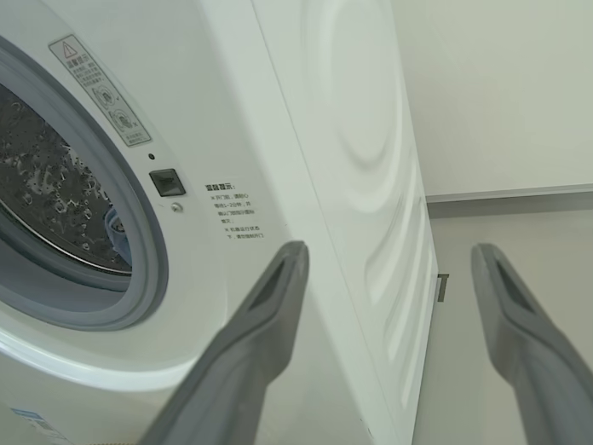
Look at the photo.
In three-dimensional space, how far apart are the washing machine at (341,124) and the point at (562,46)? approx 54.3 cm
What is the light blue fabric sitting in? In the washing machine drum
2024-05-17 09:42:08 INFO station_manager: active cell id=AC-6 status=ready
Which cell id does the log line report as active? AC-6
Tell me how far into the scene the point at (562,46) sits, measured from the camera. Depth: 65.0 cm.
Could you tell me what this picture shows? A white front-loading washing machine with its round opening exposed and some bluish fabric inside, seen at a tilt beside a pale wall, with two grey gripper fingers in the foreground.
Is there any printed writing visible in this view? Yes, there is printed writing in view.
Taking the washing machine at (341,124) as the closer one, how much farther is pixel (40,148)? Just about 22.7 cm.
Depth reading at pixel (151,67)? The camera is 25.3 cm from pixel (151,67).
